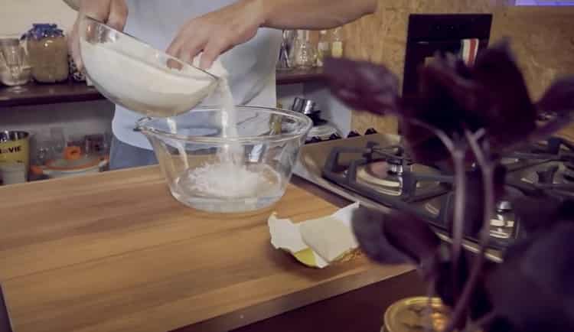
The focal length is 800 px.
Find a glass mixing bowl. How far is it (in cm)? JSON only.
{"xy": [228, 157], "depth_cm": 124.6}
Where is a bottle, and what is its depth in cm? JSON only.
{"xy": [323, 47], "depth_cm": 277.3}
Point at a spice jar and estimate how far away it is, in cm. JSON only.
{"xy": [47, 53], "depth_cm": 219.1}
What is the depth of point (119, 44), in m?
1.14
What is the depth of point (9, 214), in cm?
118.0
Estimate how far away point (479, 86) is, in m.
0.65
